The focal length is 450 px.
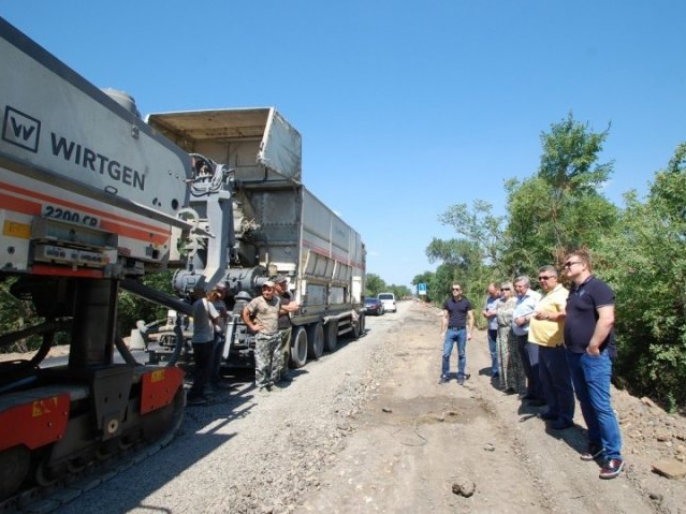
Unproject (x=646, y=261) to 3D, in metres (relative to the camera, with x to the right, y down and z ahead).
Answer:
(6.06, 0.09, 8.48)

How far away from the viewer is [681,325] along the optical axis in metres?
8.51

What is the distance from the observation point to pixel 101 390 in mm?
3871

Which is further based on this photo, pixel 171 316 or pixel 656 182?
pixel 656 182

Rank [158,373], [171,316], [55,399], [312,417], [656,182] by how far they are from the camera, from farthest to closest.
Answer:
[656,182]
[171,316]
[312,417]
[158,373]
[55,399]

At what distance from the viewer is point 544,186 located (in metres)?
19.4

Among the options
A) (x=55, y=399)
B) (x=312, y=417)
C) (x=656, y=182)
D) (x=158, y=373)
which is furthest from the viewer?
(x=656, y=182)

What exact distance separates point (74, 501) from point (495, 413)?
14.8ft

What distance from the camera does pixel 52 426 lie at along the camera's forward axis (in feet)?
10.9

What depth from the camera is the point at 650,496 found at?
316cm

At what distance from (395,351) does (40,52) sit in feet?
35.0

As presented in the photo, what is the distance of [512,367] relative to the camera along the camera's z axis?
6531 mm

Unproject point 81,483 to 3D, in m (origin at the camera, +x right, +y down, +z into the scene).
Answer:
(-2.09, 1.82, 3.75)

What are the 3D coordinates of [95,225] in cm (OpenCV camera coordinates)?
(-185, -23, 351)

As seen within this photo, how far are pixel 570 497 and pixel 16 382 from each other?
447 centimetres

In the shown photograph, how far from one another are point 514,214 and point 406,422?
16.1 metres

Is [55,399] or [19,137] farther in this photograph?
[55,399]

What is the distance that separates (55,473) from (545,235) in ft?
60.3

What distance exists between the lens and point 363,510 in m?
3.26

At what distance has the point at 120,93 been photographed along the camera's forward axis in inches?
163

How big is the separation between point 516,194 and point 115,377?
730 inches

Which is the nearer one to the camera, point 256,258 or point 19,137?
point 19,137

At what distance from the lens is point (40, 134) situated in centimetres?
301
